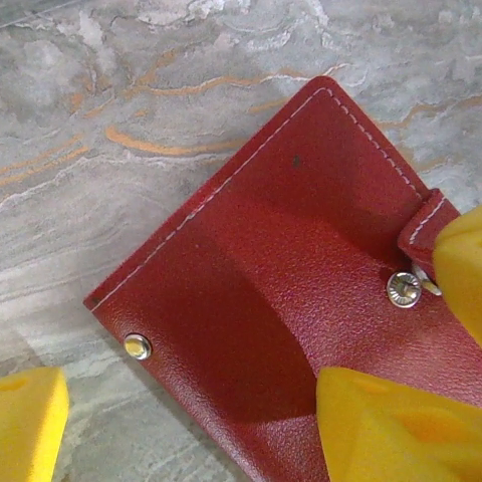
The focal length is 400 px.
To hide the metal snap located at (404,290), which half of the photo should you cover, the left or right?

Right.

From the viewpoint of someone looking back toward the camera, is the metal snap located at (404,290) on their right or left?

Left.

